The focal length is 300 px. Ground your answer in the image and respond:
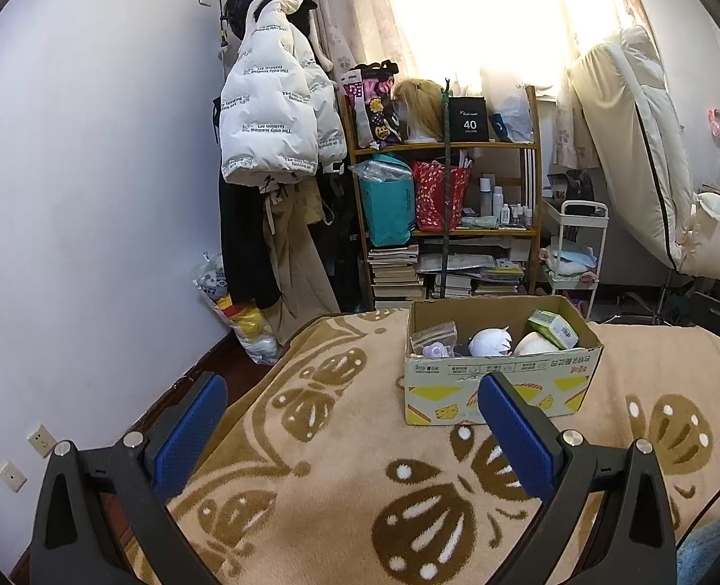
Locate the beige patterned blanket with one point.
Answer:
(338, 481)

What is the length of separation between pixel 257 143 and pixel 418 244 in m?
0.701

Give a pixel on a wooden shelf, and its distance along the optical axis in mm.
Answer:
[486, 232], 1008 mm

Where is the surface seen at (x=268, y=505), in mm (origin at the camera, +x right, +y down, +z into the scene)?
(-104, 247, 269)

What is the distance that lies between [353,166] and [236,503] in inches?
38.80

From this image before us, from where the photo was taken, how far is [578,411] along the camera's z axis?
1.007 feet

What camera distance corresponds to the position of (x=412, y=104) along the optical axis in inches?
35.69

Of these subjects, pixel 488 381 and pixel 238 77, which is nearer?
pixel 488 381

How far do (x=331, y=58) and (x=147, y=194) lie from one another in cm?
91.0

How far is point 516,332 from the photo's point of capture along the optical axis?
1.358 ft

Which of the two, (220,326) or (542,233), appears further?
(220,326)

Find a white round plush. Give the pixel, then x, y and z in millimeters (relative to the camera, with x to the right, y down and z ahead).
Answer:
(491,341), at (163, 61, 345)

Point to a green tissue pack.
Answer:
[554,329]

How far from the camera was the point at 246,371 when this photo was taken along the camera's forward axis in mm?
1189

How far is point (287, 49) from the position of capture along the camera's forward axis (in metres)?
0.691

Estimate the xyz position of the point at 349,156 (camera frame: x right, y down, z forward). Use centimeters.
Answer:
(-3.7, -48.7, 99.2)

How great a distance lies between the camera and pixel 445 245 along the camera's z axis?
38.51 inches

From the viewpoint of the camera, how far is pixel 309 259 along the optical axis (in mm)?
1109

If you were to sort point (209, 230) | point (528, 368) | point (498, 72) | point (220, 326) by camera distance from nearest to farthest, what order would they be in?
point (528, 368)
point (498, 72)
point (209, 230)
point (220, 326)

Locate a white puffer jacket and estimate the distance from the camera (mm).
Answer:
(275,113), 673 mm

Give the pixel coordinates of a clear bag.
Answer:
(435, 333)

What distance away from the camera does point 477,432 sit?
0.325m

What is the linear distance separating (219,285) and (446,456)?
3.163 ft
